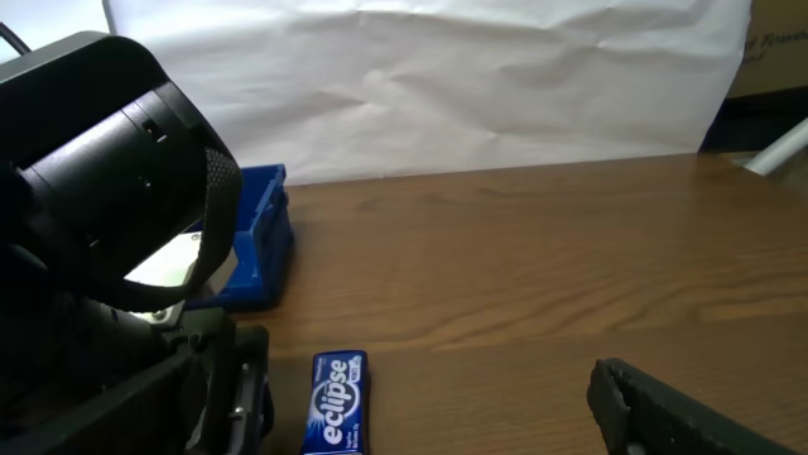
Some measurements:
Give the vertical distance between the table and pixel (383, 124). It's 0.084 m up.
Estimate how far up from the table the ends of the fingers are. I'd estimate 0.168 m.
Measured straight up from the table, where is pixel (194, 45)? Its height is 0.201 m.
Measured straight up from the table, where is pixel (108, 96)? It's 0.223 m up.
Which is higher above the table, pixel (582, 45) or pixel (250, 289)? It's pixel (582, 45).
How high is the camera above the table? It's 0.245 m up.
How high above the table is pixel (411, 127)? Its height is 0.077 m.
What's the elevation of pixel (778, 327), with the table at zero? Its height is 0.000 m.
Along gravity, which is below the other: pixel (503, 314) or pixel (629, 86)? Pixel (503, 314) is lower.
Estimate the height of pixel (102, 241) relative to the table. Its height is 0.187 m.
